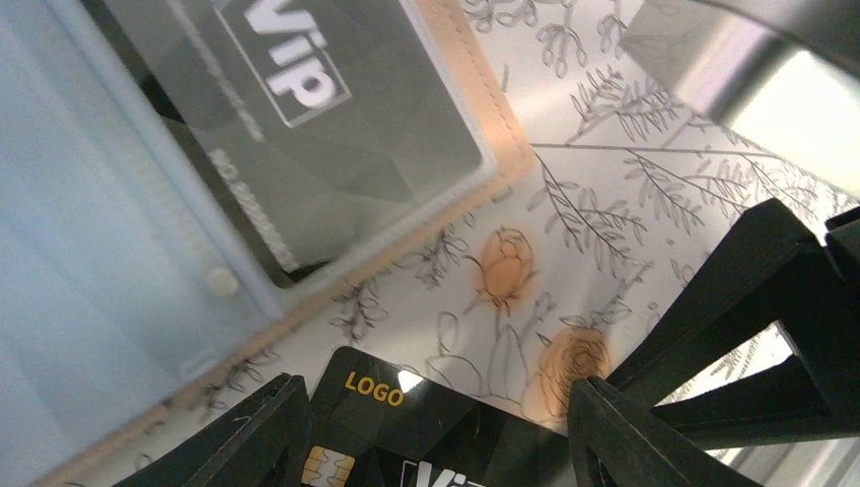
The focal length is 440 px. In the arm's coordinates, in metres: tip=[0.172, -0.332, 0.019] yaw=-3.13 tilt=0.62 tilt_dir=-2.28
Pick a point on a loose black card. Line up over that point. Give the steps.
Loose black card: at (406, 422)
Where the gripper would land: (413, 381)
Offset right in the image ≈ -0.002 m
Offset up in the image ≈ -0.010 m
Image right, in the arm's axes = (cos(yaw), sin(yaw)) = (cos(-3.13), sin(-3.13)) = (-1.000, -0.012)
Image up, in the arm's axes = (-sin(yaw), cos(yaw)) = (0.012, -1.000)
Move = offset right × image right + offset up × image up = -0.002 × (-1.000, -0.012) + (-0.010) × (0.012, -1.000) = (0.002, 0.010) m
New position = tip + move = (0.172, -0.332) + (0.002, 0.010) = (0.174, -0.322) m
Length of the move = √(0.002² + 0.010²) = 0.010 m
Lined up before the move (within 0.02 m)? 0.010 < 0.02, so yes
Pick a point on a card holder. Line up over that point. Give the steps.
Card holder: at (131, 233)
Where the gripper would land: (413, 381)
Offset right in the image ≈ -0.060 m
Offset up in the image ≈ 0.037 m
Image right, in the arm's axes = (cos(yaw), sin(yaw)) = (cos(-3.13), sin(-3.13)) = (-1.000, -0.012)
Image up, in the arm's axes = (-sin(yaw), cos(yaw)) = (0.012, -1.000)
Move = offset right × image right + offset up × image up = -0.060 × (-1.000, -0.012) + 0.037 × (0.012, -1.000) = (0.060, -0.036) m
New position = tip + move = (0.172, -0.332) + (0.060, -0.036) = (0.232, -0.368) m
Length of the move = √(0.060² + (-0.036)²) = 0.070 m
Lined up before the move (within 0.02 m)? 0.070 ≥ 0.02, so no
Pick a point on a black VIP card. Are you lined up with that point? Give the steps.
Black VIP card: at (335, 131)
Where the gripper would land: (413, 381)
Offset right in the image ≈ -0.020 m
Offset up in the image ≈ 0.058 m
Image right, in the arm's axes = (cos(yaw), sin(yaw)) = (cos(-3.13), sin(-3.13)) = (-1.000, -0.012)
Image up, in the arm's axes = (-sin(yaw), cos(yaw)) = (0.012, -1.000)
Move = offset right × image right + offset up × image up = -0.020 × (-1.000, -0.012) + 0.058 × (0.012, -1.000) = (0.021, -0.058) m
New position = tip + move = (0.172, -0.332) + (0.021, -0.058) = (0.193, -0.390) m
Length of the move = √(0.021² + (-0.058)²) = 0.062 m
Lined up (within 0.02 m)? 0.062 ≥ 0.02, so no
